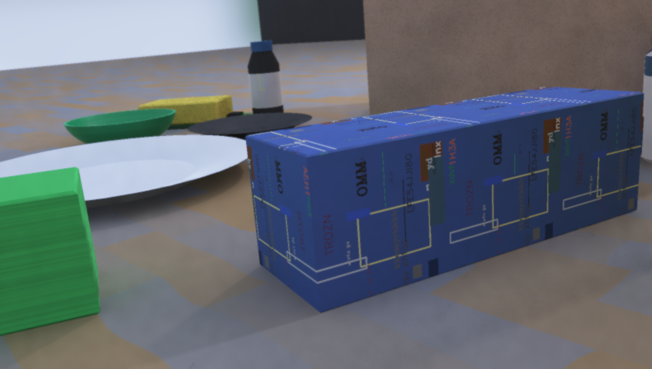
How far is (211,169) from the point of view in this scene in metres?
0.473

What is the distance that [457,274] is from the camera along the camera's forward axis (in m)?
0.273

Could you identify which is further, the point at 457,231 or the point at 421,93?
the point at 421,93

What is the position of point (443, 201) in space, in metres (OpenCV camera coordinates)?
(0.053, 0.007, 0.265)

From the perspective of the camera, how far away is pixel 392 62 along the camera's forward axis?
19.54 inches

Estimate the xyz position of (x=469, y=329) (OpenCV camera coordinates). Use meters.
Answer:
(0.055, 0.055, 0.224)

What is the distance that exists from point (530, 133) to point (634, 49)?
233 mm

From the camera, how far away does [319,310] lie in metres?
0.245

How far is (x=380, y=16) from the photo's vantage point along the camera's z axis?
48.9 cm

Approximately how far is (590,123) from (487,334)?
143mm

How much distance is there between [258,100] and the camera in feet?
2.653

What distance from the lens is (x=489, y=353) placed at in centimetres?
20.7

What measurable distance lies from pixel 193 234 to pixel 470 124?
7.14 inches

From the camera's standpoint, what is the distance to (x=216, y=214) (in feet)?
1.295

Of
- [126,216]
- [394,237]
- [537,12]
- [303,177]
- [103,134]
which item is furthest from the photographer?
[103,134]

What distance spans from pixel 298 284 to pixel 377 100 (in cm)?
28.0

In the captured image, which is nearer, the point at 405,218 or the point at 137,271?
the point at 405,218
